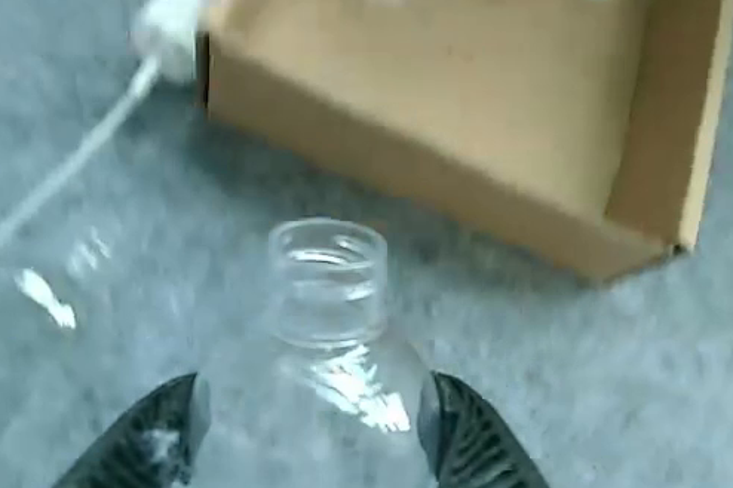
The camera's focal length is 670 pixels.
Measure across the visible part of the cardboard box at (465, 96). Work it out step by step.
Real size ~ 16.0 cm
Endpoints: (205, 96), (721, 96)
Size in the image = 721 - 205 = 516 px
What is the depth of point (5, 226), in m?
0.20
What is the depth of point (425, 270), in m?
0.22
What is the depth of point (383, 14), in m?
0.24
